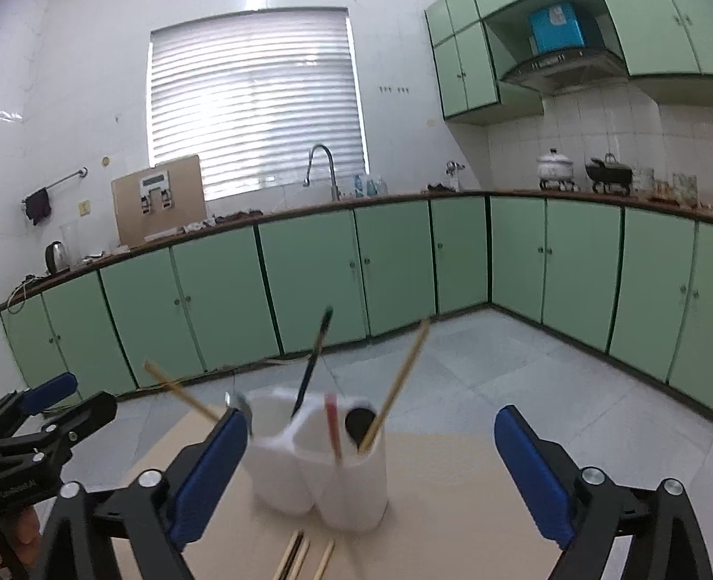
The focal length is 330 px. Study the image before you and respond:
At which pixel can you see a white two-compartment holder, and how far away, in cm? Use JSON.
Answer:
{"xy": [318, 477], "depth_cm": 23.3}

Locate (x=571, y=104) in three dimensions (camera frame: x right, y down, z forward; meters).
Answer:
(1.362, -1.252, 1.516)

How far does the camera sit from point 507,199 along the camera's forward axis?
5.590 ft

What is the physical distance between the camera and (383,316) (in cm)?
179.0

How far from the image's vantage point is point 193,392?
1478 millimetres

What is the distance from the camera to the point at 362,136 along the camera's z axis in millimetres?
2089

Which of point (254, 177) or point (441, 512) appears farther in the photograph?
point (254, 177)

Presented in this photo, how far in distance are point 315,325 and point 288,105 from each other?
1.45 metres

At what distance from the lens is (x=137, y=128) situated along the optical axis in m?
1.57

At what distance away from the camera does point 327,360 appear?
1.68 m

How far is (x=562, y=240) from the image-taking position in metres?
1.38

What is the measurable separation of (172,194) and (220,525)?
5.533 feet

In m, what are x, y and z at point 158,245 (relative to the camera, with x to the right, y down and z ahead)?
(-0.952, -0.232, 1.350)

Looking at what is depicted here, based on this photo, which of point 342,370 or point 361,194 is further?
point 361,194

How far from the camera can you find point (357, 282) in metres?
1.69

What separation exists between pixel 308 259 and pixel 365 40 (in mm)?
1768

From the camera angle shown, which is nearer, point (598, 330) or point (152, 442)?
point (152, 442)

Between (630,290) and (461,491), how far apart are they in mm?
1313
